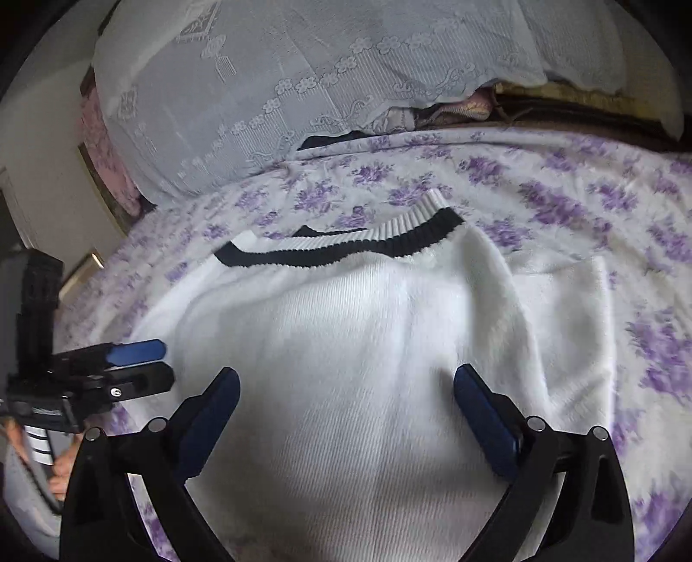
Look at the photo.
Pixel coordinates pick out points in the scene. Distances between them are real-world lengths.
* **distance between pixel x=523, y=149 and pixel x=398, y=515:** 36.6 centimetres
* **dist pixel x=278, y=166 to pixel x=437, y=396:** 59.1 centimetres
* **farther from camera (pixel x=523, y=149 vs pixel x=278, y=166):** pixel x=278, y=166
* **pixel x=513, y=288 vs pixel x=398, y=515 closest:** pixel x=398, y=515
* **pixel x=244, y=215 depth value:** 43.0 centimetres
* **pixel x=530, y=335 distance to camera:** 10.3 centimetres
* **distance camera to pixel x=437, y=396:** 10.9 centimetres
